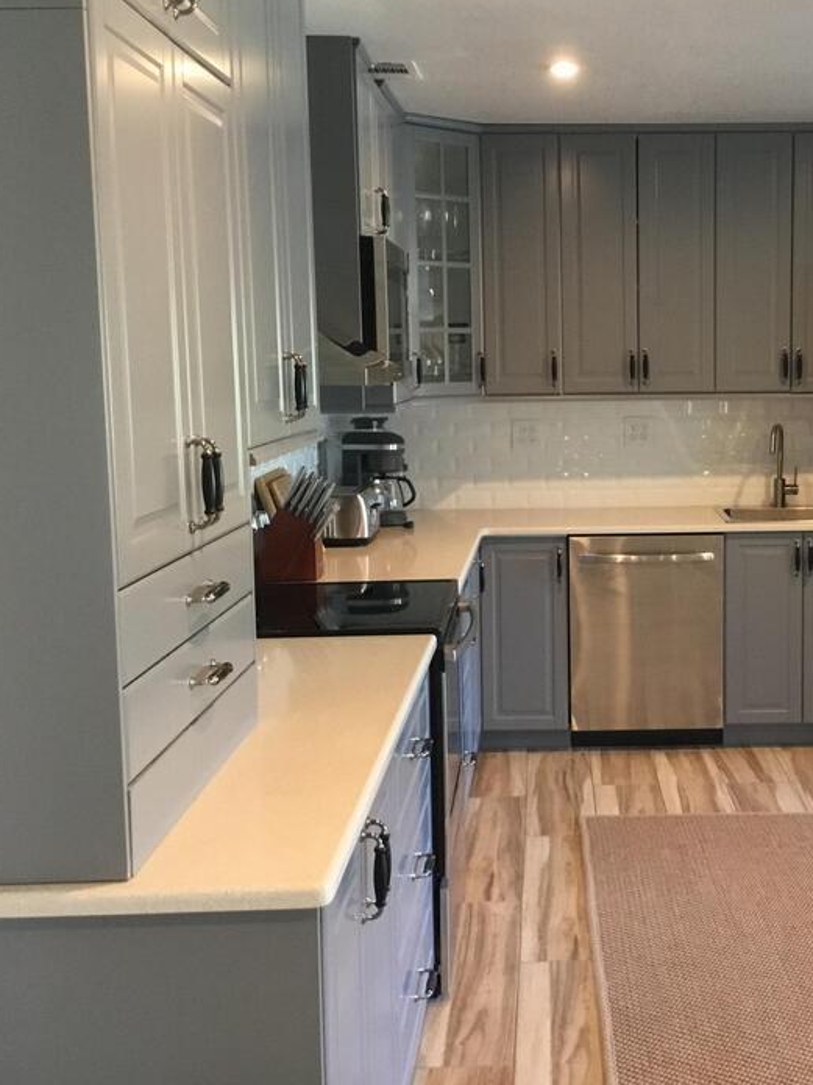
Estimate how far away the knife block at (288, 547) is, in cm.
422.0
